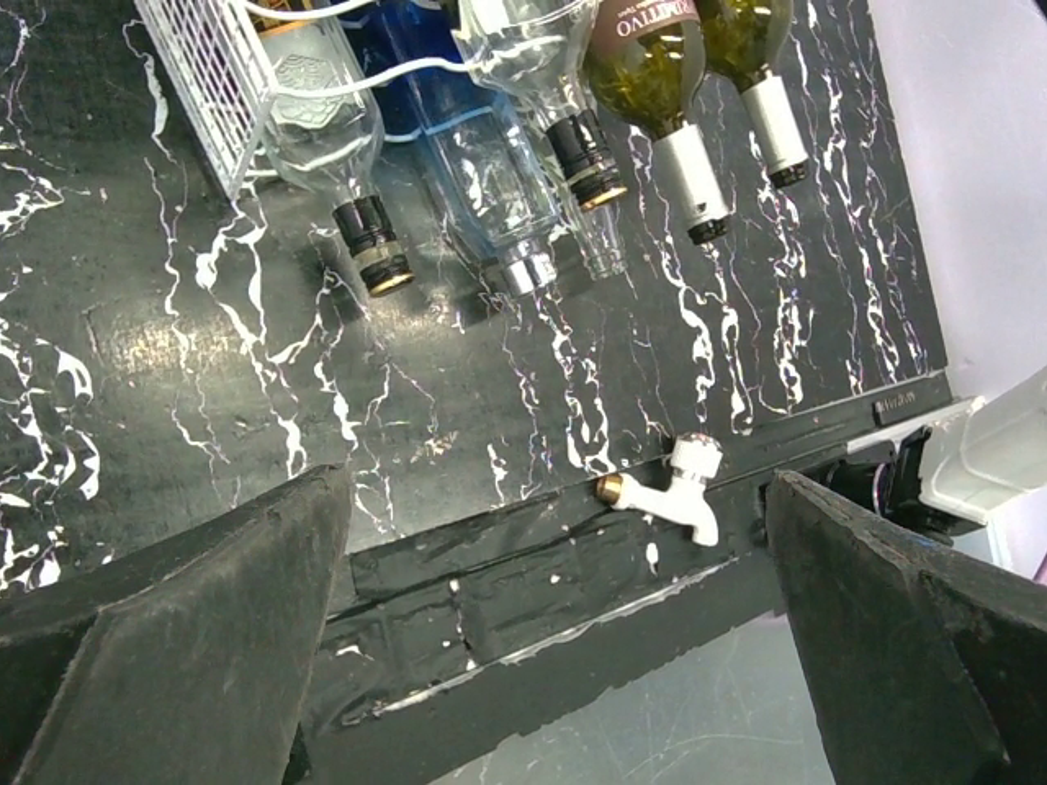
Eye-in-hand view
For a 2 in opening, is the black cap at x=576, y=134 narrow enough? Yes.
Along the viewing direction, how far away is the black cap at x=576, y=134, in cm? Approx. 37.2 cm.
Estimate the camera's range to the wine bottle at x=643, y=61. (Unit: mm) Approx. 404 mm.
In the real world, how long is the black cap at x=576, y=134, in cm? Approx. 4.7 cm.
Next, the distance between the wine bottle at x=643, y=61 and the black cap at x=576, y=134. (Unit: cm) Approx. 7.4 cm.
